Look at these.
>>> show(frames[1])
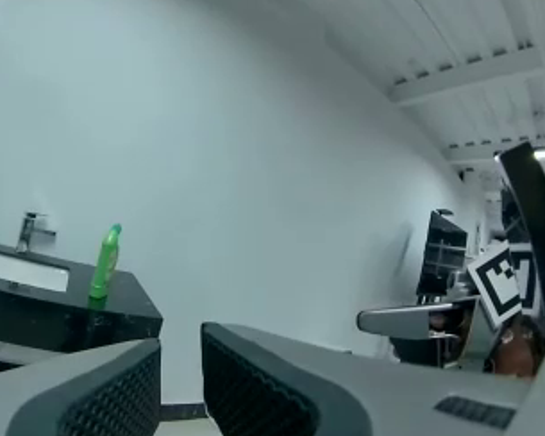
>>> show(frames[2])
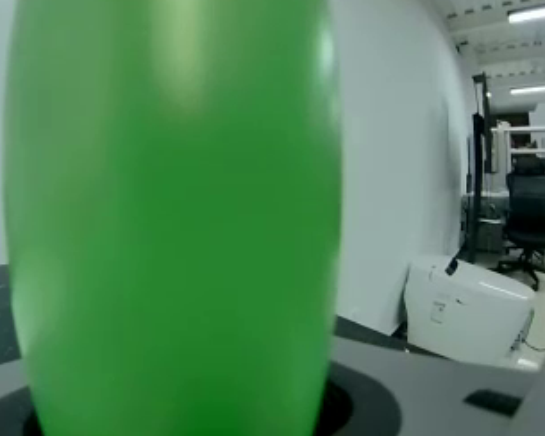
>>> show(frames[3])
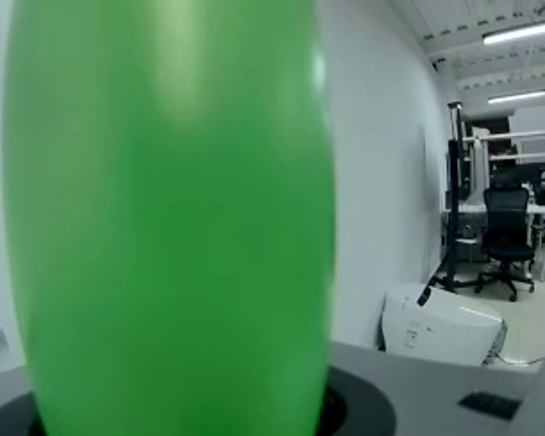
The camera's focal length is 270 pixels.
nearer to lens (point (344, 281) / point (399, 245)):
point (344, 281)
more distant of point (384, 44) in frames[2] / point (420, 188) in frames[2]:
point (420, 188) in frames[2]
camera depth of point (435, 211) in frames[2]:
191 centimetres
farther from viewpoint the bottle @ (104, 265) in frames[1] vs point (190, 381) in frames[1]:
point (190, 381) in frames[1]
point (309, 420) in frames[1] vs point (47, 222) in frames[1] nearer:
point (309, 420) in frames[1]
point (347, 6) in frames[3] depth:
128 centimetres
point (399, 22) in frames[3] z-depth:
221 centimetres
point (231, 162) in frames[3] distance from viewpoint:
4 centimetres
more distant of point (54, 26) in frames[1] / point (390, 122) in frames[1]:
point (390, 122) in frames[1]
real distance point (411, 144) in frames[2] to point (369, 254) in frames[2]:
70 centimetres
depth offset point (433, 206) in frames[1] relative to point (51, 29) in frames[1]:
253 centimetres
